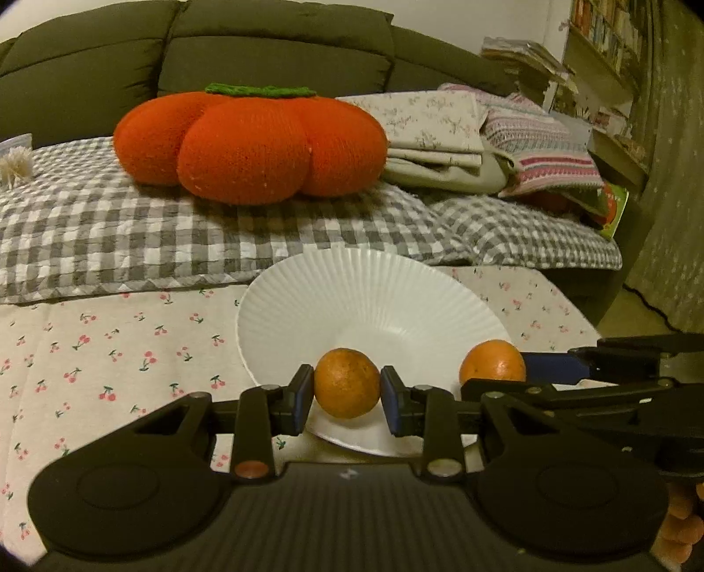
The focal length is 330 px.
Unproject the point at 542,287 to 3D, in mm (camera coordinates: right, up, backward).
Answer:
(267, 12, -394)

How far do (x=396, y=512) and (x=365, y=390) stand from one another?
0.307 ft

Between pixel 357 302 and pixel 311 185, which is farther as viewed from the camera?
pixel 311 185

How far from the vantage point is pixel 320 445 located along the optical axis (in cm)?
19.0

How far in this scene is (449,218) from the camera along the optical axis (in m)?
0.518

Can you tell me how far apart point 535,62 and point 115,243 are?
1264 millimetres

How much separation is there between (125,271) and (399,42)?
90.8 cm

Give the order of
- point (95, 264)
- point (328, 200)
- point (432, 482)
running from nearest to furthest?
point (432, 482), point (95, 264), point (328, 200)

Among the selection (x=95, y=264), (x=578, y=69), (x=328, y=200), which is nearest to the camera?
(x=95, y=264)

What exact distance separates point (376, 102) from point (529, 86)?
2.566ft

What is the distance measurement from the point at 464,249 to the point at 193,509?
0.390m

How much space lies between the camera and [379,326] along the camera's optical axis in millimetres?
288

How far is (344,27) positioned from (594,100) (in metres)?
1.814

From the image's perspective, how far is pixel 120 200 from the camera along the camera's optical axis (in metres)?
0.271

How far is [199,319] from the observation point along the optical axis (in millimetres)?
254

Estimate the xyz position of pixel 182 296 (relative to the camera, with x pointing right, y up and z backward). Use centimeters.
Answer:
(-14.9, -0.1, -26.9)

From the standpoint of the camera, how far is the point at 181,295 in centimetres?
27.0

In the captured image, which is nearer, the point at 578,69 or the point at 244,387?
the point at 244,387

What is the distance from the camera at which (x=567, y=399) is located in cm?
10.2

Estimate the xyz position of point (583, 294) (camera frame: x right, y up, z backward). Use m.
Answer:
(0.573, 0.004, -0.647)

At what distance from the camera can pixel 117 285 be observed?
246 millimetres

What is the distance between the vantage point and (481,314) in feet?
0.907

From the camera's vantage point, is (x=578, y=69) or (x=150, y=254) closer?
(x=150, y=254)
